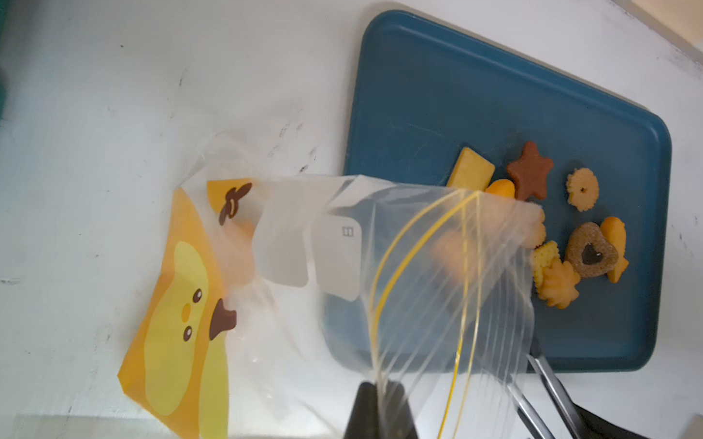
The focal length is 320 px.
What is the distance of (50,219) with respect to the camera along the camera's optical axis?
8.31 inches

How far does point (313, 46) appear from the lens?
24.8cm

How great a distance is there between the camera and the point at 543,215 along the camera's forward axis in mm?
292

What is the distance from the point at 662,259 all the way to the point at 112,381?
0.52m

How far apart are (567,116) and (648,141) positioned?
127 millimetres

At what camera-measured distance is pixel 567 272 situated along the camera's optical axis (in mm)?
284

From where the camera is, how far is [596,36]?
32.2 centimetres

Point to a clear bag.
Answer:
[421, 278]

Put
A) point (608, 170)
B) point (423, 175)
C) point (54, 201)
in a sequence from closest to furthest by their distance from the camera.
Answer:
point (54, 201) < point (423, 175) < point (608, 170)

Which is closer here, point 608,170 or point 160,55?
point 160,55

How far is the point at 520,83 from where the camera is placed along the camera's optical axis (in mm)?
292

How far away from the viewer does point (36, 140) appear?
20.9cm

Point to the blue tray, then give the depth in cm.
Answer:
(421, 102), 26.6 cm

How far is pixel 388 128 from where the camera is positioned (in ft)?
0.85

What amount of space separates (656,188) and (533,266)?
205 millimetres

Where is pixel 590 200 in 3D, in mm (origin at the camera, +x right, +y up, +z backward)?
(240, 18, -302)

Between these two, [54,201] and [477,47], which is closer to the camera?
[54,201]

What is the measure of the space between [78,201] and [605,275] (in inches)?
17.81

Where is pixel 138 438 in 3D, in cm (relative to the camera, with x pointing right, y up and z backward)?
(-13.4, -13.1, -22.2)
